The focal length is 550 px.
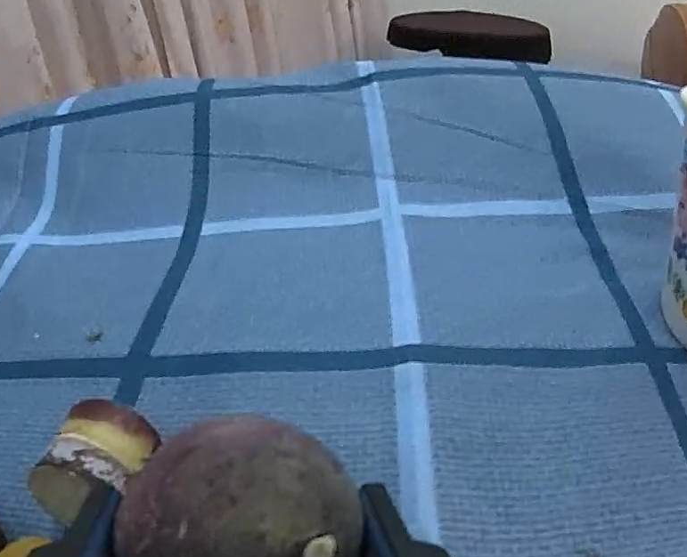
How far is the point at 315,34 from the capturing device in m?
1.972

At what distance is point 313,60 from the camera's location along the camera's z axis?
6.560 feet

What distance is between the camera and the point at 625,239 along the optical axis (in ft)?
0.844

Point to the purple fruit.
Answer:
[238, 535]

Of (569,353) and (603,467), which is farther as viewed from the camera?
(569,353)

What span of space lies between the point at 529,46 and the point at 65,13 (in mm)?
1453

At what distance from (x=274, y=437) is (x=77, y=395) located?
12.8 cm

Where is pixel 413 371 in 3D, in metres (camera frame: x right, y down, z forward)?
(0.025, 0.032, 0.189)

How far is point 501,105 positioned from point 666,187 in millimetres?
108

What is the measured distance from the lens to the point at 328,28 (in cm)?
201.7

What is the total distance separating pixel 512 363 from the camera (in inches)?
7.59

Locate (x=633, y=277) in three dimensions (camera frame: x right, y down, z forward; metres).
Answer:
(0.141, -0.006, 0.238)

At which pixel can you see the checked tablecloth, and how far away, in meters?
[474,286], 0.230 meters

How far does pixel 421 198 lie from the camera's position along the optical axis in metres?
0.285

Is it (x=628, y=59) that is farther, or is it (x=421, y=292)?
(x=628, y=59)

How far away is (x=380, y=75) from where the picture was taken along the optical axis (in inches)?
12.76

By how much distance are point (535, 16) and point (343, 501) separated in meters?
2.472

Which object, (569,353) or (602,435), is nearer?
(602,435)

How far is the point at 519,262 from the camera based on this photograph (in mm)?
244
